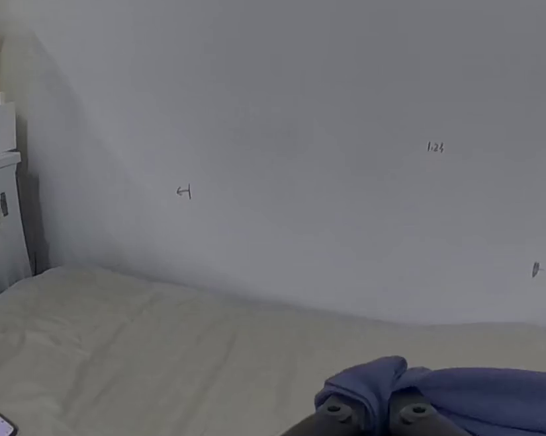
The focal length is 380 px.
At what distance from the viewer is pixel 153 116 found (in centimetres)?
100.6

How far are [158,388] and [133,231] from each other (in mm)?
582

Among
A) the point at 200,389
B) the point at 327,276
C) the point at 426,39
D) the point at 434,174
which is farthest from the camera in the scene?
the point at 327,276

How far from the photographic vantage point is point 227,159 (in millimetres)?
976

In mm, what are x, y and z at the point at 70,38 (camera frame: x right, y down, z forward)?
(-676, -548, 1022)

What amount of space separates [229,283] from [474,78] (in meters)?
0.853

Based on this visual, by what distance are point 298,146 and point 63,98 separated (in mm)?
803

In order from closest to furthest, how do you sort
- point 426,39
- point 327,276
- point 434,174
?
1. point 426,39
2. point 434,174
3. point 327,276

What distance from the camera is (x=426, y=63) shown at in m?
0.766

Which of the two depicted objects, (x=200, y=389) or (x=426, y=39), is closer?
(x=200, y=389)

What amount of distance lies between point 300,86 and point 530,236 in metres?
0.703

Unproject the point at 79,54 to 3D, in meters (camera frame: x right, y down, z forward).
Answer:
(-0.632, -0.491, 1.028)

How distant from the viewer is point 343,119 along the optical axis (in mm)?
863

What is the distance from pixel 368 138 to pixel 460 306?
524 mm

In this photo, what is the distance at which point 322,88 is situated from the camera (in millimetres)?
855

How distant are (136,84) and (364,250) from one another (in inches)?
30.65

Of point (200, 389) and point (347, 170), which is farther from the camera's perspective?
point (347, 170)

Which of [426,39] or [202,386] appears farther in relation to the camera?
[426,39]

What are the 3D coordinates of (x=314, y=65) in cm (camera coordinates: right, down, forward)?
(8.5, -36.3, 84.3)

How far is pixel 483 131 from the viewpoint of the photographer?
77.0 centimetres

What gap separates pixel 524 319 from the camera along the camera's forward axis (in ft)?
2.845

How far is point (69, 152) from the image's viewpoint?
113.6 centimetres

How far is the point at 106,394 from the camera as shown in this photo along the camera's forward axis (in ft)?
2.095
